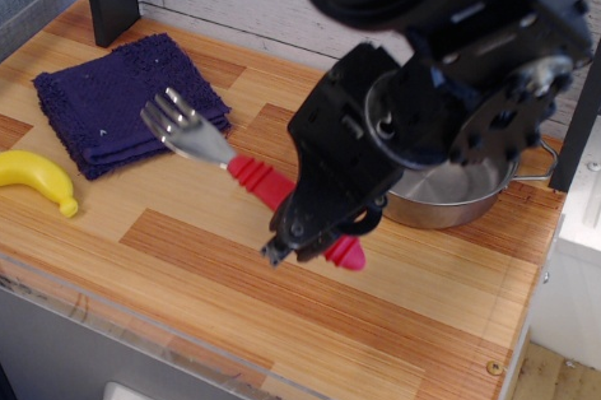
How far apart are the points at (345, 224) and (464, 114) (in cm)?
9.4
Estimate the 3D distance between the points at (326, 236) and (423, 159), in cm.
6.3
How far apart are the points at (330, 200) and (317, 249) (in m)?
0.031
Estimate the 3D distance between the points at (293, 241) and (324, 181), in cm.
3.1
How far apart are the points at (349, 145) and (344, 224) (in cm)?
4.3
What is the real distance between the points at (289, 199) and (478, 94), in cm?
10.2
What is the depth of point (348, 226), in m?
0.335
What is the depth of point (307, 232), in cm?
30.7
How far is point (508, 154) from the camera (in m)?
0.282
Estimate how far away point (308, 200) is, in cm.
31.3
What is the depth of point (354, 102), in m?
0.286
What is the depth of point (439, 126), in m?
0.263
